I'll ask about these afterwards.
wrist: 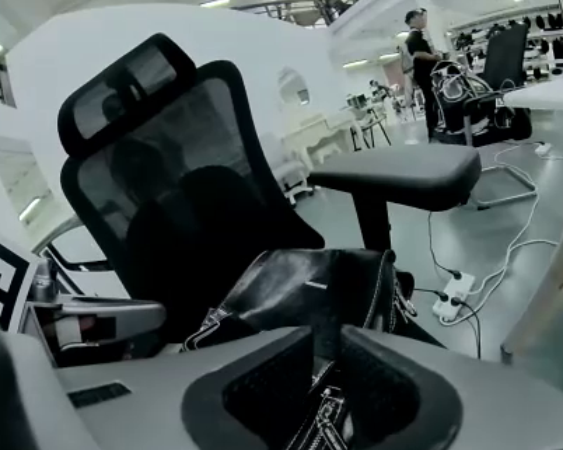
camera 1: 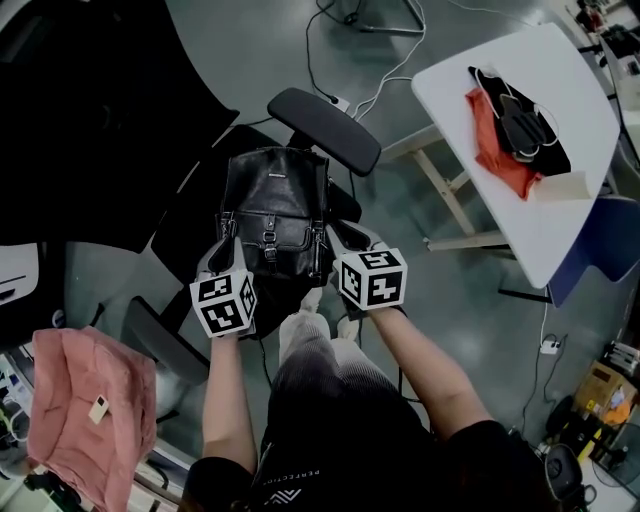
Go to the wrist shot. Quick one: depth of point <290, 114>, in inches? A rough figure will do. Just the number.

100

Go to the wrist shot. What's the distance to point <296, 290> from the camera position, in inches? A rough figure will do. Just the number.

11

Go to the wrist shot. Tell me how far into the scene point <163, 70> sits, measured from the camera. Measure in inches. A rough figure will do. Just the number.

16

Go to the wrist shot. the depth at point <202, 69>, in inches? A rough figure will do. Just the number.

17

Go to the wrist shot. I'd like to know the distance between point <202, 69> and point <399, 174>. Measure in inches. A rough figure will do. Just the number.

20

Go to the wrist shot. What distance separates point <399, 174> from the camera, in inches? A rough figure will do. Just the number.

6

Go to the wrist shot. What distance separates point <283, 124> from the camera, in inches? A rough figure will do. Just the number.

99

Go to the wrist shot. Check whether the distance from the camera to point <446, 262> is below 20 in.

nope

